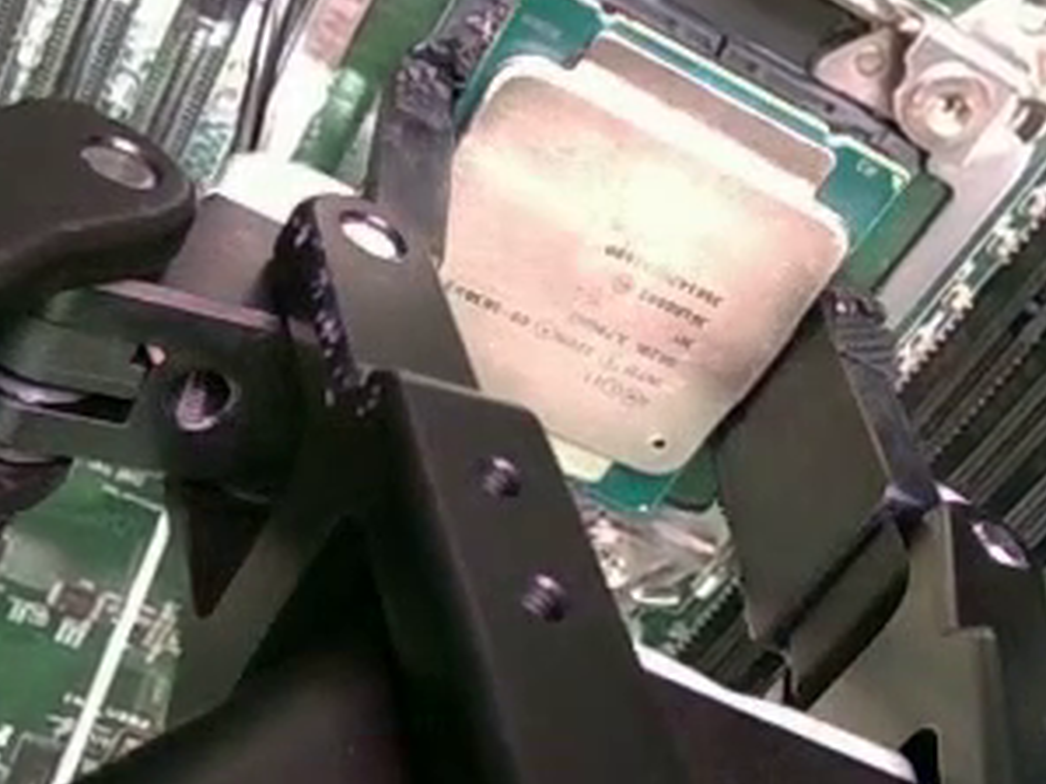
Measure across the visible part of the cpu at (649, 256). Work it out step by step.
Actual size ≈ 4.2 cm
Opposite edges: (453, 151), (792, 333)
Apparent size = sqrt((792 - 453)^2 + (333 - 151)^2) = 385 px
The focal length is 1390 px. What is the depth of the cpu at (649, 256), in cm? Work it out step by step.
Depth = focal length * actual size / apparent size = 1390 * 4.2 / 385 = 15.2 cm
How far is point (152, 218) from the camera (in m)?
0.101
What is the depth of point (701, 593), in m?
0.182
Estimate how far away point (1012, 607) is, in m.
0.108
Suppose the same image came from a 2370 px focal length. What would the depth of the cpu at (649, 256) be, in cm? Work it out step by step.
Depth = focal length * actual size / apparent size = 2370 * 4.2 / 385 = 25.9 cm
